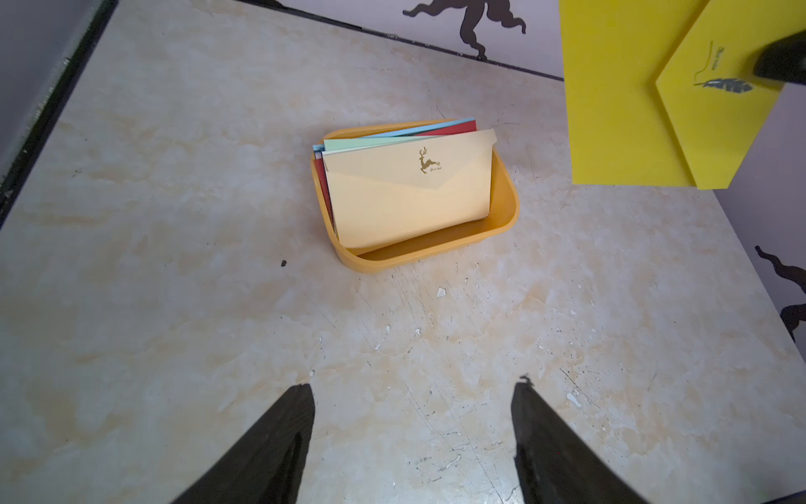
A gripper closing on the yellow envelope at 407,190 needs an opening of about 10.4 centimetres.
